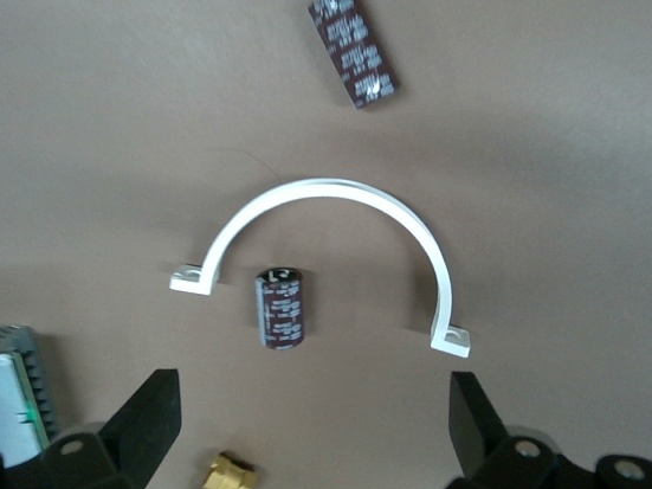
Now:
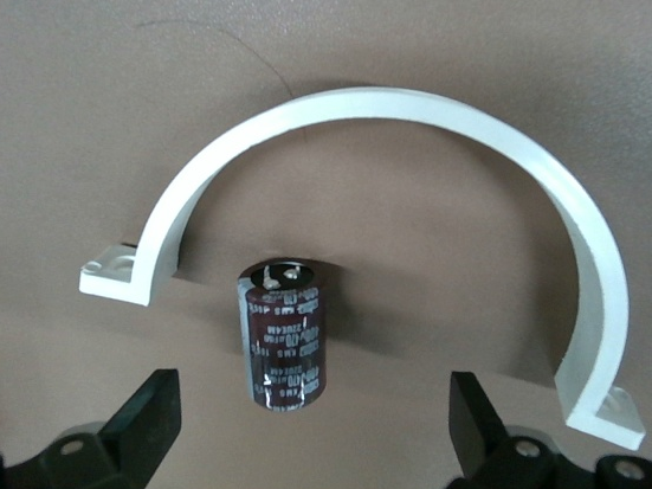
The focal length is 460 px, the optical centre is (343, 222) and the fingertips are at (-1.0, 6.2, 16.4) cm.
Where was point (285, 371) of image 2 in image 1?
[282, 325]
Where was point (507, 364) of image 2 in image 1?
[404, 322]
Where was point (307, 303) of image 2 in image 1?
[293, 288]
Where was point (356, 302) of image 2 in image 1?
[319, 289]
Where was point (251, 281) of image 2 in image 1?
[263, 278]
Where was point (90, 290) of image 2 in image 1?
[178, 287]
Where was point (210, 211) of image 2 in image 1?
[237, 244]
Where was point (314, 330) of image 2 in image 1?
[297, 303]
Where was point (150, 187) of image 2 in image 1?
[205, 232]
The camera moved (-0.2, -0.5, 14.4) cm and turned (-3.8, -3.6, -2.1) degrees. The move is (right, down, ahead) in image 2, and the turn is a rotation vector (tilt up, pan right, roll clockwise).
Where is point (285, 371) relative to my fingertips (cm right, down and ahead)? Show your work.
In image 1: (282, 325)
Lens distortion: small
Without the rotation = (282, 325) rotated by (3.8, 3.6, 2.1) degrees = (309, 291)
Parallax in y = 291 - 371 = -80 px
Pixels from centre = 291 - 222 = 69 px
Depth = (focal length × move down - pixels from centre × move ahead) / parallax = (460 × (-0.5) - 69 × 14.4) / (-80) = (-230 - 993.6) / (-80) = -1223.6 / (-80) = 15.3 cm
Right of the camera = (x - centre x) × depth / focal length = (285 - 343) × 15.3 / 460 = -1.9 cm
Down from the camera = (y - centre y) × depth / focal length = (371 - 222) × 15.3 / 460 = 5.0 cm
From the fingertips = (right, down, depth) - fingertips = (-1.9, 5.0, 15.3) - (-1.0, 6.2, 16.4) = (-0.9, -1.2, -1.1) cm
Would closing now pinch that exact spot? maybe
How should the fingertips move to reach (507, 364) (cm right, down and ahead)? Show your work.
In image 1: (404, 322)
Lens distortion: small
Without the rotation = (404, 322) rotated by (3.8, 3.6, 2.1) degrees = (430, 294)
Parallax in x = 430 - 507 = -77 px
Pixels from centre = 430 - 343 = 87 px
Depth = (focal length × move right - pixels from centre × move ahead) / parallax = (460 × (-0.2) - 87 × 14.4) / (-77) = (-92 - 1252.8) / (-77) = -1344.8 / (-77) = 17.5 cm
Right of the camera = (x - centre x) × depth / focal length = (507 - 343) × 17.5 / 460 = 6.2 cm
Down from the camera = (y - centre y) × depth / focal length = (364 - 222) × 17.5 / 460 = 5.4 cm
From the fingertips = (right, down, depth) - fingertips = (6.2, 5.4, 17.5) - (-1.0, 6.2, 16.4) = (7.2, -0.8, 1.1) cm
Would closing now pinch that exact spot? no
